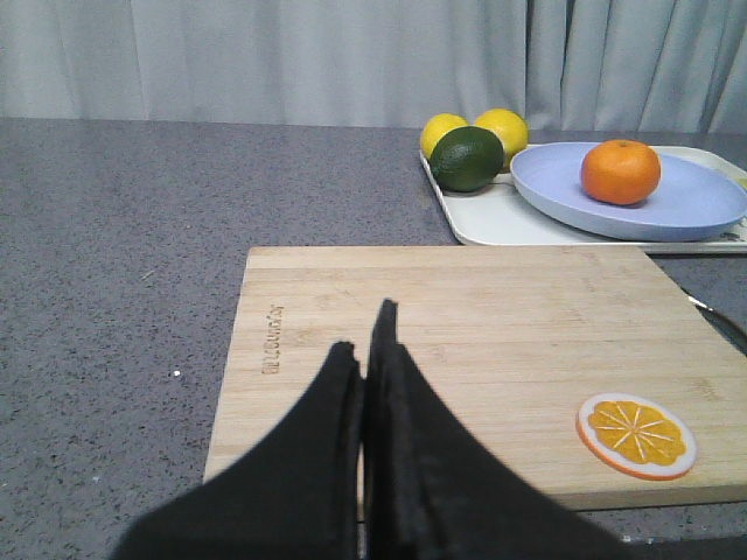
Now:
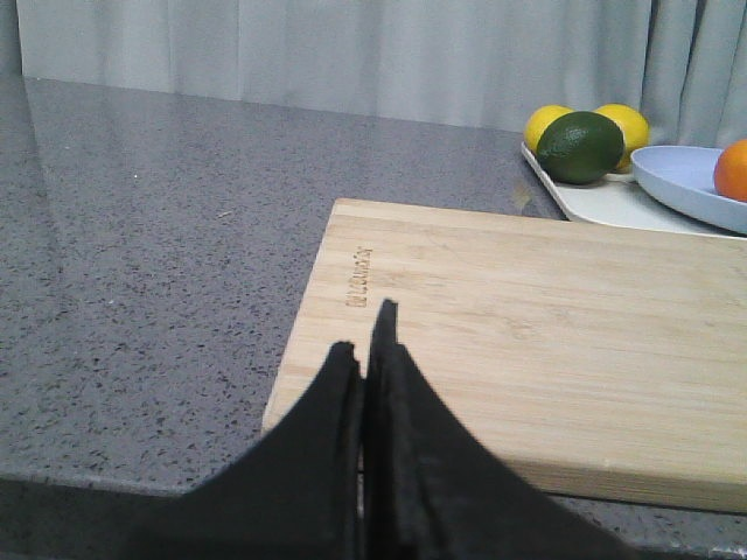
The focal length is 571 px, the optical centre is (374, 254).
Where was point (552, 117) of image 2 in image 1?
[442, 130]
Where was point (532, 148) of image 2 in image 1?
[427, 159]
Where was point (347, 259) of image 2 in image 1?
[261, 321]
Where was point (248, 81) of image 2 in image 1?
[153, 101]
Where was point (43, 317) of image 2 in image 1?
[1, 419]
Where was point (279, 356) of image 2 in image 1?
[209, 428]
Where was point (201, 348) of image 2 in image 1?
[142, 429]
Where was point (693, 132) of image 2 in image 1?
[574, 116]
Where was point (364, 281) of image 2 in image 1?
[277, 344]
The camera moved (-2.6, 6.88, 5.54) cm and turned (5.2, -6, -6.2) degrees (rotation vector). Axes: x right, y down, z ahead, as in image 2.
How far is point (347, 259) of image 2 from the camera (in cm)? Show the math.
In image 1: (261, 321)
Lens distortion: small
Corrected for the turn = (261, 321) rotated by (-5.2, 6, 6.2) degrees = (312, 363)
Shift in y = 363 − 259 = 104 px
Pixels from centre = 363 − 254 = 109 px
Depth = (focal length × move down − pixels from centre × move ahead) / shift = (571 × 6.88 − 109 × 5.54) / 104 = (3928.48 − 603.86) / 104 = 3324.62 / 104 = 32.0 cm
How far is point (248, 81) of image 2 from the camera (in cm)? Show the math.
In image 1: (153, 101)
Lens distortion: small
Corrected for the turn = (153, 101) rotated by (-5.2, 6, 6.2) degrees = (237, 141)
Shift in y = 141 − 81 = 60 px
Pixels from centre = 141 − 254 = -113 px
Depth = (focal length × move down − pixels from centre × move ahead) / shift = (571 × 6.88 − (-113) × 5.54) / 60 = (3928.48 − (-626.02)) / 60 = 4554.5 / 60 = 75.9 cm
